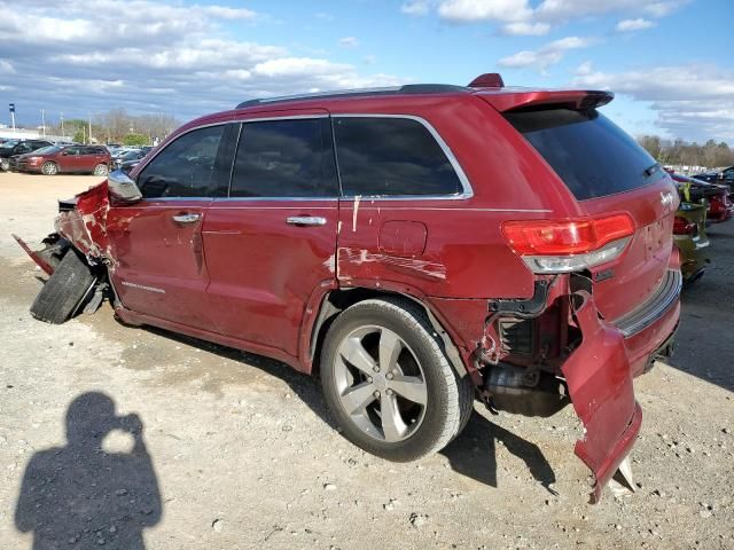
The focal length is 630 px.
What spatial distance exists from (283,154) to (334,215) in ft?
2.17

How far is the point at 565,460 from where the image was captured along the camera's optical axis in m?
3.45

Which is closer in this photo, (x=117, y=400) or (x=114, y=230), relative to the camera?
(x=117, y=400)

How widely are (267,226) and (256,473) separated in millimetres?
1382

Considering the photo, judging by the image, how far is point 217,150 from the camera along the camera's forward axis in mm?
4148

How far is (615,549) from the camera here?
271 centimetres

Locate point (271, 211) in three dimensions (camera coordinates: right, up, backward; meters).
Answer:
(-0.56, 0.37, -3.67)

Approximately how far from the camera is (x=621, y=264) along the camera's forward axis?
297cm

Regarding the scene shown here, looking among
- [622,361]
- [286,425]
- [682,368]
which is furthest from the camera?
[682,368]

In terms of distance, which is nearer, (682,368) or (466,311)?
(466,311)

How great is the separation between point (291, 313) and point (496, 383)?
1314 millimetres

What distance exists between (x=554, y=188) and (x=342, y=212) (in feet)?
3.63

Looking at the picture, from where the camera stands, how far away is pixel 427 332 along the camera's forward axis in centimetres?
307

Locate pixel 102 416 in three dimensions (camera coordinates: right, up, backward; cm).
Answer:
(-162, -87, -383)

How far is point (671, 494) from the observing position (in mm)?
3121

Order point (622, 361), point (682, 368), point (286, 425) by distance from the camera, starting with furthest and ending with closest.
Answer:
point (682, 368)
point (286, 425)
point (622, 361)

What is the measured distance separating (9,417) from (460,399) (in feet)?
8.88

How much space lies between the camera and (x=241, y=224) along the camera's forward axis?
3.81m

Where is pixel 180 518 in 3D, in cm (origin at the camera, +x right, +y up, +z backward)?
(-86, -112, -288)

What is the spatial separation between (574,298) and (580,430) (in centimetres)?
139

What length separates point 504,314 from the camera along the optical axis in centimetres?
280

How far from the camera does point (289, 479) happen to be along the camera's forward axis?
3223mm

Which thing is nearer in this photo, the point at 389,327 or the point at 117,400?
the point at 389,327
